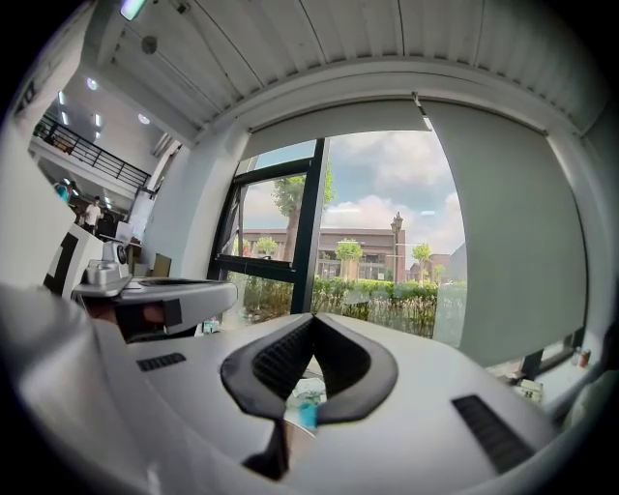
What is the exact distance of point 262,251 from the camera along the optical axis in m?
1.054

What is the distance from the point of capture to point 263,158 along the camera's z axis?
1276 mm

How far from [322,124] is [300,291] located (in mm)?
1284

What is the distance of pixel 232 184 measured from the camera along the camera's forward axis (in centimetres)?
129.4

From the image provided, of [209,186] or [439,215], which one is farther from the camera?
[209,186]

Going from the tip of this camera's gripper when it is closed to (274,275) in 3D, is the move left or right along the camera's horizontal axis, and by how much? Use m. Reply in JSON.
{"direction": "left", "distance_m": 0.255}

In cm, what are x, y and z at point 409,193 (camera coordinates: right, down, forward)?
(53.0, -26.7, 70.6)

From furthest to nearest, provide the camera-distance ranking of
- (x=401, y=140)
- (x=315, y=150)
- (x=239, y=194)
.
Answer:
1. (x=239, y=194)
2. (x=315, y=150)
3. (x=401, y=140)

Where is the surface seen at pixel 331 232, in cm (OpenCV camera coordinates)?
(9.9, -5.5, 85.5)

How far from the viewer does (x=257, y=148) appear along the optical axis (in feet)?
4.045

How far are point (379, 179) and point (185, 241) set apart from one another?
147.9 cm

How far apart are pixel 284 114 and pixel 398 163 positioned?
4.030ft

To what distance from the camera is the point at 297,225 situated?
3.223 feet

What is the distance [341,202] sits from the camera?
2.818ft

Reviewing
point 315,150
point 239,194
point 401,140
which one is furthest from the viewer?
point 239,194

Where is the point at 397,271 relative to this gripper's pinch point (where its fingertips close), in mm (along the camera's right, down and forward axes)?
(432, 99, 576)

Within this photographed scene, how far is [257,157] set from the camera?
131.3cm

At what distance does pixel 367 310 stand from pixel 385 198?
63.4 centimetres

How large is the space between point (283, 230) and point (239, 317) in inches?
33.31

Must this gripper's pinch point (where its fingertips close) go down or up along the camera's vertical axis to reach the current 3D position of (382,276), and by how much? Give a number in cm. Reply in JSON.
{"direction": "down", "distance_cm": 13.3}

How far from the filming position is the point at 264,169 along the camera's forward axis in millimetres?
1204

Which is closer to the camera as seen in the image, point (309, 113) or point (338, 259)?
point (338, 259)

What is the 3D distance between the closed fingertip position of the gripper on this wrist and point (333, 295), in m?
0.749

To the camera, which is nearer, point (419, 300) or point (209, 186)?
point (419, 300)

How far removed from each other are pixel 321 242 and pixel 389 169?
2.002ft

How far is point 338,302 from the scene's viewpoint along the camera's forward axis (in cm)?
78.5

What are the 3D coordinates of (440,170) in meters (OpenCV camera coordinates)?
(0.741, -0.419, 0.642)
